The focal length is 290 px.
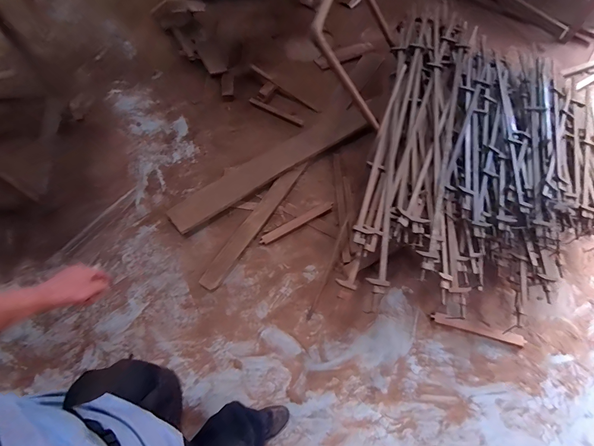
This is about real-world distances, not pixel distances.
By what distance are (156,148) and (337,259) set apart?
3.761 feet

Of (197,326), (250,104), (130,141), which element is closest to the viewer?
(197,326)

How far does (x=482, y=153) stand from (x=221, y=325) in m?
1.41

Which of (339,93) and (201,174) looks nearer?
(201,174)

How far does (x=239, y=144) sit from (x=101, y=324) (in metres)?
1.06

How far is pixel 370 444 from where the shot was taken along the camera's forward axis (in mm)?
1115

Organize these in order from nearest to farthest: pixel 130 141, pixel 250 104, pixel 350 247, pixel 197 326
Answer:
pixel 197 326 → pixel 350 247 → pixel 130 141 → pixel 250 104

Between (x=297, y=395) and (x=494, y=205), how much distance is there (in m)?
1.16

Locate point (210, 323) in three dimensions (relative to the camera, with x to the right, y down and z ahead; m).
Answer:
(-0.372, 0.429, 1.253)

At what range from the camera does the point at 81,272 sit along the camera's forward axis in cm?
53.7

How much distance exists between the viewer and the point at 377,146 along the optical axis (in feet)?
4.21

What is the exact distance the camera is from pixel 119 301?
1243mm

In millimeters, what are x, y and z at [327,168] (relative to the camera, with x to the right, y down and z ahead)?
(172, -304, 1629)

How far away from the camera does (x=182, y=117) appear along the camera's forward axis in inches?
67.15

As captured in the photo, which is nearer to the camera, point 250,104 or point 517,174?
point 517,174

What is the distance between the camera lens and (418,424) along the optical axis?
1153mm

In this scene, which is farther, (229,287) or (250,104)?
(250,104)

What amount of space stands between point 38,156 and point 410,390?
1.87m

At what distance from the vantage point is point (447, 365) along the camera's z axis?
49.35 inches

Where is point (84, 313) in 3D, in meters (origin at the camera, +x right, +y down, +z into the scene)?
(-0.868, 0.367, 1.196)

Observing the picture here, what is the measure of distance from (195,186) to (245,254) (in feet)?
1.57

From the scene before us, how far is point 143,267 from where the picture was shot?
4.309 feet

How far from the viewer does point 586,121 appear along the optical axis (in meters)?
1.55
